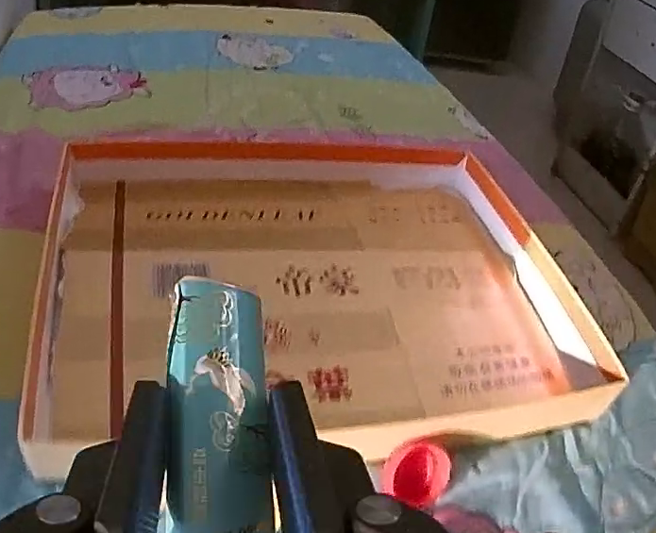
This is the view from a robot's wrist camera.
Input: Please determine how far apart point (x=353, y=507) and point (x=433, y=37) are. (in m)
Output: A string stretched from point (x=353, y=507) to point (x=433, y=37) would measure 2.325 m.
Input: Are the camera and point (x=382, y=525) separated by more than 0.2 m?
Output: No
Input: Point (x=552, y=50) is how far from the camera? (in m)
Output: Looking through the camera, point (x=552, y=50) is about 2.182 m away.
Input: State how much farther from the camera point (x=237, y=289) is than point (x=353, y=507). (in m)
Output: How much farther point (x=237, y=289) is than point (x=353, y=507) from the camera: 0.057 m.
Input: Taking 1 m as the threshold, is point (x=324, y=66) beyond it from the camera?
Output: No
